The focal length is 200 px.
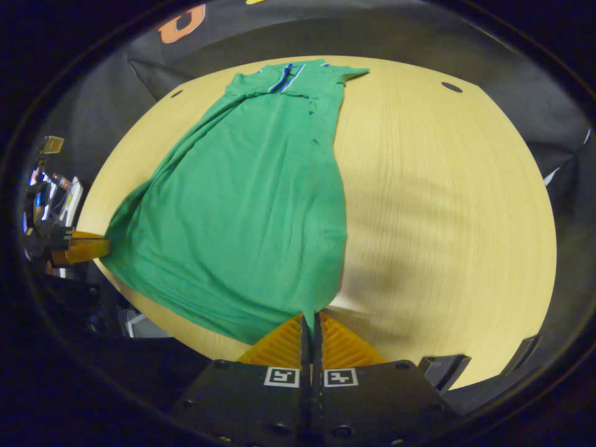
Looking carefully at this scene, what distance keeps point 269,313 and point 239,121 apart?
0.938ft

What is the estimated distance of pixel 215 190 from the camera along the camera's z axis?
0.691 feet

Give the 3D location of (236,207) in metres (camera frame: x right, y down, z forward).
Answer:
(-0.063, -0.019, 0.196)

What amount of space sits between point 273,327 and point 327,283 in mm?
64

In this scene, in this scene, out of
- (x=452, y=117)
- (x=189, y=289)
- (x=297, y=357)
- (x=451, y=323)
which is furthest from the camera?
(x=452, y=117)

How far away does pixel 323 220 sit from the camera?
0.566 ft

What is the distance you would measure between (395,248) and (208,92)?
1.826ft

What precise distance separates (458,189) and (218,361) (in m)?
0.254

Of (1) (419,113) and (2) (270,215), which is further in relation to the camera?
(1) (419,113)

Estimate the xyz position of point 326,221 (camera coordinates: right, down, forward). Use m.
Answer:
(0.025, -0.002, 0.172)

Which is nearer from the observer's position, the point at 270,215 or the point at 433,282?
the point at 433,282

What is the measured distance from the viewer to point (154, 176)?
0.768 feet

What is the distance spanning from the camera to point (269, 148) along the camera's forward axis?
0.218m

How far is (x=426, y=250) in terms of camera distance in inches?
5.79

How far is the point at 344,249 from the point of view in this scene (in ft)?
0.531

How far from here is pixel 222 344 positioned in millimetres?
150

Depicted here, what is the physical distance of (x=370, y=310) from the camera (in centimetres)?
14.0

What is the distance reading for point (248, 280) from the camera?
166mm

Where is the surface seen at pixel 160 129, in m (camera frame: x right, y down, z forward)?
(-0.337, -0.257, 0.342)

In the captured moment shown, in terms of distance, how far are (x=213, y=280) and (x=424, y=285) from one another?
19.0 centimetres

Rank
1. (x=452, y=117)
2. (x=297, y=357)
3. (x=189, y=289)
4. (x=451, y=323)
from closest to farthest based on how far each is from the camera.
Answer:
(x=297, y=357) → (x=451, y=323) → (x=189, y=289) → (x=452, y=117)

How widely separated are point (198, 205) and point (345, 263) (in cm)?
17.2

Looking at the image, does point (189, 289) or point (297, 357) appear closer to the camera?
point (297, 357)
